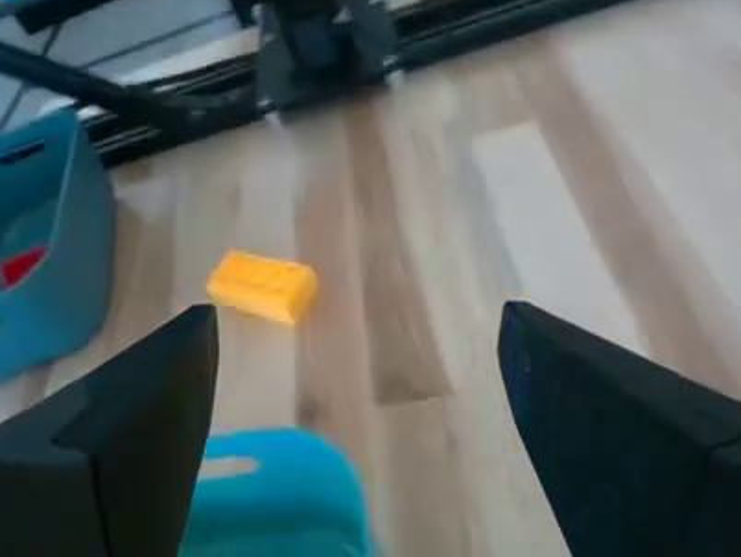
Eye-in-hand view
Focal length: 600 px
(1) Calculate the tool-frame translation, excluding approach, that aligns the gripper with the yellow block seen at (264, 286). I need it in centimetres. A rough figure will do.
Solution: 3 centimetres left and 10 centimetres down.
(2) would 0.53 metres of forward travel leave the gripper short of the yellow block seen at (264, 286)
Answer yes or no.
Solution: No.
